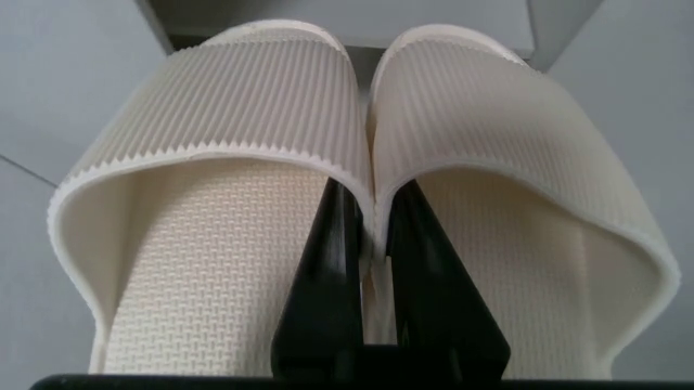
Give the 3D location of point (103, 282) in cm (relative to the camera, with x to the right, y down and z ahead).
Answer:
(-8.2, 3.1, 11.9)

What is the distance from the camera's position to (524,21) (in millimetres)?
276

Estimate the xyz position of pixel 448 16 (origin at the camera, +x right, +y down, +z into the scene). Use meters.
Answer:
(0.083, -0.139, 0.277)

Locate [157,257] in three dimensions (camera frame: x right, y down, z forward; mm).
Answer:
(-64, 23, 121)

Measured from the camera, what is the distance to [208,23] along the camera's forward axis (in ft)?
1.030

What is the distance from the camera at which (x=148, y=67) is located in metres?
0.232

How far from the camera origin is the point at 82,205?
10.6 cm

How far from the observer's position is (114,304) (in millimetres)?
121

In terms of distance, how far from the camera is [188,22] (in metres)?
0.315

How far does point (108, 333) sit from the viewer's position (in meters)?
0.115

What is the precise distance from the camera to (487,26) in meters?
0.277

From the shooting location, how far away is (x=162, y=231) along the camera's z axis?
0.124m
